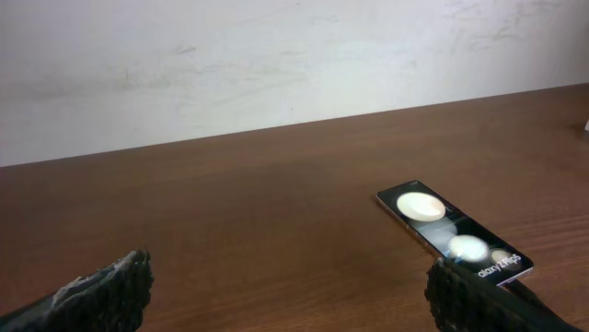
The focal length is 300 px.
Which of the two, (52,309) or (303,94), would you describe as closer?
(52,309)

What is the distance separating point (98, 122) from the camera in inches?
21.79

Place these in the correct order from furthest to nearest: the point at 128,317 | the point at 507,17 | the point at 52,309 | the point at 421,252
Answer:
the point at 507,17, the point at 421,252, the point at 128,317, the point at 52,309

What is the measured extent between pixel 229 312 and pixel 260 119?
41.2 centimetres

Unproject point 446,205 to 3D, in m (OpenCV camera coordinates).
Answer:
(0.186, 0.047, 0.366)

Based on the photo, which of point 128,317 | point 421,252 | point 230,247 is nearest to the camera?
point 128,317

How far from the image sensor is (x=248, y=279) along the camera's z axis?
300mm

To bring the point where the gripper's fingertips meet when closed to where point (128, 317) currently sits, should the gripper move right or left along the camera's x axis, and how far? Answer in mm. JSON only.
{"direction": "left", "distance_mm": 46}

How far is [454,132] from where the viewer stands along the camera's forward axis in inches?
21.75

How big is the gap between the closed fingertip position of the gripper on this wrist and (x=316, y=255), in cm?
23.6

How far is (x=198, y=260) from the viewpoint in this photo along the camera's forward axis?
12.87 inches

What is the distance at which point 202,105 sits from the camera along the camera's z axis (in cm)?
57.8

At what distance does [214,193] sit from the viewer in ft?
1.441

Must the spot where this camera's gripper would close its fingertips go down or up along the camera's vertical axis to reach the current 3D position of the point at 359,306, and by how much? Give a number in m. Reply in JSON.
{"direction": "down", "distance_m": 0.092}

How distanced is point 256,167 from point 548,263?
0.385 metres

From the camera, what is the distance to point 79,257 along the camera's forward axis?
1.125 ft

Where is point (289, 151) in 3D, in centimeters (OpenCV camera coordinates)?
(-1.1, -2.6, 53.1)

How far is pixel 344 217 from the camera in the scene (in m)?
0.372

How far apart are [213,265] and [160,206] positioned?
5.94 inches

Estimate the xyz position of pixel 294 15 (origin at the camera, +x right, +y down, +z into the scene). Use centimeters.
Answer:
(-0.2, -27.1, 53.3)

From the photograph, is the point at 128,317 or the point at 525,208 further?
the point at 525,208

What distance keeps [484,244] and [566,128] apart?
0.395 meters

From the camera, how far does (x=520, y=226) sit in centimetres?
33.6

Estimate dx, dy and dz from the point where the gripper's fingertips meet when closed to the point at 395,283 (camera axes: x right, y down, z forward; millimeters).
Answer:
(97, 78, 190)

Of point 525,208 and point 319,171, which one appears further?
point 319,171

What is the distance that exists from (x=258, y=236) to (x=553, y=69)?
2.608 ft

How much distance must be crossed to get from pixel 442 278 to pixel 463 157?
0.444 metres
